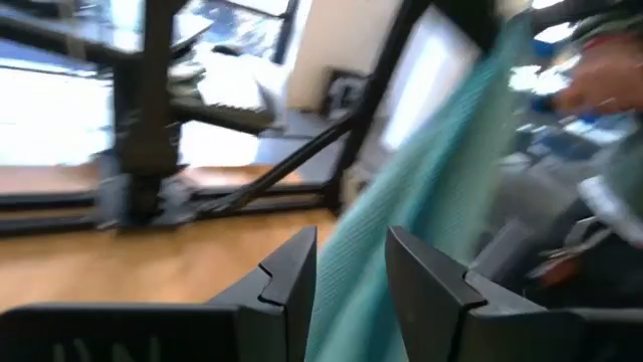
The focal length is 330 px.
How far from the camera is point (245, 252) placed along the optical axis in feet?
1.77

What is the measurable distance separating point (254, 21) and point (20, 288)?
331.2 cm

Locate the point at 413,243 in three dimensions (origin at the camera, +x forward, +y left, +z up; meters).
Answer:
(0.087, -0.024, -0.016)

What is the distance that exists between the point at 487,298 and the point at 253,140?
83.4 centimetres

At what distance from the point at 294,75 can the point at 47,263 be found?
3156 millimetres

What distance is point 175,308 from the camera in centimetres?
3.6

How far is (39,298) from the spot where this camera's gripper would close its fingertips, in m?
0.45

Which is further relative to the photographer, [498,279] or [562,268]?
[498,279]

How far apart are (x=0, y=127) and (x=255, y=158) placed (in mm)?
1627

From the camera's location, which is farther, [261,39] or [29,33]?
[261,39]

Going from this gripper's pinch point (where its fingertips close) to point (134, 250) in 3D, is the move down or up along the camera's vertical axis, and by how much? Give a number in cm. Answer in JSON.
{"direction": "down", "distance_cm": 7.8}

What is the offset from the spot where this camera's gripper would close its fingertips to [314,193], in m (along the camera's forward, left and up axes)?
(0.621, 0.031, -0.002)

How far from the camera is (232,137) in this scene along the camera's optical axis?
0.83 meters

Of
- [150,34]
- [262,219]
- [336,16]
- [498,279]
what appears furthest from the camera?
[336,16]

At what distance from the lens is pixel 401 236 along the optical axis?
0.09 meters

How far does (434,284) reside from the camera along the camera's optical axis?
68mm

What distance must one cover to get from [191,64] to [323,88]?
2613mm

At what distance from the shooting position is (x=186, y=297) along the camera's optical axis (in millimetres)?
438

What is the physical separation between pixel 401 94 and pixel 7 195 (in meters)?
3.41

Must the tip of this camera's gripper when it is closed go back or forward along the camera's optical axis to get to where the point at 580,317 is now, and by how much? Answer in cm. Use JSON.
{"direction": "back", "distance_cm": 7.5}

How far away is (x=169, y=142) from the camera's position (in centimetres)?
44.6

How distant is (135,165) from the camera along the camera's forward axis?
0.45m

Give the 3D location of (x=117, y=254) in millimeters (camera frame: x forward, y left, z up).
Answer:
(455, 292, -100)

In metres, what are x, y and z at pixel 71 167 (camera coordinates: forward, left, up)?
(0.564, 0.443, 0.029)

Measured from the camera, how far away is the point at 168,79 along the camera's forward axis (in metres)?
0.40

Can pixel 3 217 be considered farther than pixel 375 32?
No

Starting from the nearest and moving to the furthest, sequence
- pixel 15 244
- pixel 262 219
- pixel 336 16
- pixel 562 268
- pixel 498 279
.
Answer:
pixel 15 244
pixel 262 219
pixel 562 268
pixel 498 279
pixel 336 16
